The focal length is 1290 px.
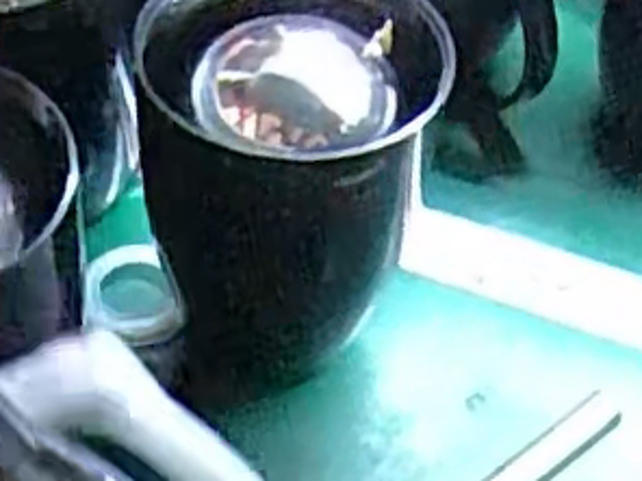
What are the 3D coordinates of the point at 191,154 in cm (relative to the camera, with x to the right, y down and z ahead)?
(-5.4, -3.6, 53.7)

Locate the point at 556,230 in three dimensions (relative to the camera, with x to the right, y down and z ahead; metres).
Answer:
(0.136, -0.006, 0.747)

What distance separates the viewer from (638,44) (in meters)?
0.727

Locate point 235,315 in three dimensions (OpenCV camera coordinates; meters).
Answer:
(-0.041, 0.035, 0.610)

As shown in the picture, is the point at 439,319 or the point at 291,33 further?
the point at 439,319

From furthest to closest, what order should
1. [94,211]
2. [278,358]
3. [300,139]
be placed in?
[94,211] > [278,358] > [300,139]

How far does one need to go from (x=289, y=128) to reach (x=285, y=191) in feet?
0.091

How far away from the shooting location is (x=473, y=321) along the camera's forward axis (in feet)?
2.211

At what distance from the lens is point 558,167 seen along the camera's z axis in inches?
29.54

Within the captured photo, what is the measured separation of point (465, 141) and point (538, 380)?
0.161 m

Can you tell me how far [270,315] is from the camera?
610 millimetres

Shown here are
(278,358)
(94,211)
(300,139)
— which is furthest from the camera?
(94,211)

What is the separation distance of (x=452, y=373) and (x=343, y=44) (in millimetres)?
194

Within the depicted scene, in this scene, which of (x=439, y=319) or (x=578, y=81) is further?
(x=578, y=81)

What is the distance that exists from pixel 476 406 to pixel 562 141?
0.179m

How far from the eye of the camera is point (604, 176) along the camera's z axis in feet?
2.450

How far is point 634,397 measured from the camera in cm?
65.0

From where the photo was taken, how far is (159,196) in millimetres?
557

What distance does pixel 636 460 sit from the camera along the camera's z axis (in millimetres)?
625

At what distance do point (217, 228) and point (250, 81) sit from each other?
0.069m

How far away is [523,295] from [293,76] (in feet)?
0.715

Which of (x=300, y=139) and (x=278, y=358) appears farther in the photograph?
(x=278, y=358)

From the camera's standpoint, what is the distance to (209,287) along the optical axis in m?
0.598
